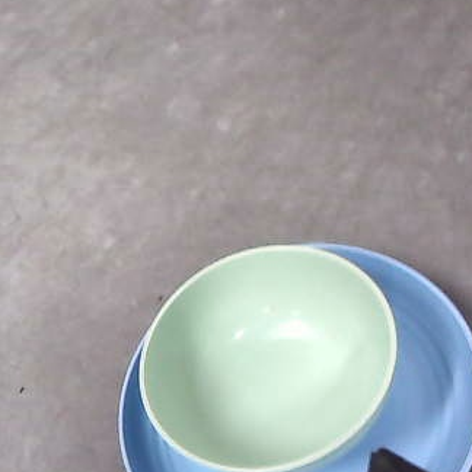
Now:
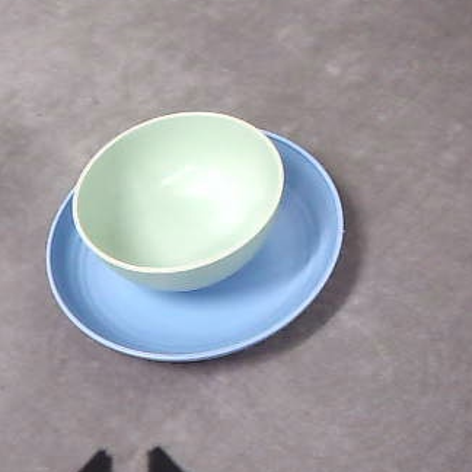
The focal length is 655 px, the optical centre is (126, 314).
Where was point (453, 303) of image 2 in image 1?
hidden
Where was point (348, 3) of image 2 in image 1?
[224, 60]
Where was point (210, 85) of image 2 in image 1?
[117, 172]
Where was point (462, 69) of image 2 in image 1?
[341, 89]
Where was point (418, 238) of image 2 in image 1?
hidden
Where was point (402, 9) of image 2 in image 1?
[274, 50]
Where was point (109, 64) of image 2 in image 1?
[24, 180]
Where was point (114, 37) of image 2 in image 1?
[23, 153]
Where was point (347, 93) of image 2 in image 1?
[242, 144]
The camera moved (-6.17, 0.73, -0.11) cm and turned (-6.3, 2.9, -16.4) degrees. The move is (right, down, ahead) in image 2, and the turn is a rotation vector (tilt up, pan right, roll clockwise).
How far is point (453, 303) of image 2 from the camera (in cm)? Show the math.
In image 1: hidden, so can't triangulate
Depth: about 39.1 cm
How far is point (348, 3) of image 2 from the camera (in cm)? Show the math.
In image 1: (224, 60)
Lens distortion: small
Corrected for the turn = (224, 60) rotated by (6.3, -2.9, 16.4) degrees = (275, 13)
Parallax in x = 275 - 348 = -73 px
Pixels from centre = 275 - 126 = 149 px
Depth = (focal length * move right - pixels from centre * move ahead) / parallax = (655 * (-6.17) - 149 * (-0.11)) / (-73) = (-4041.35 - (-16.39)) / (-73) = -4024.96 / (-73) = 55.1 cm
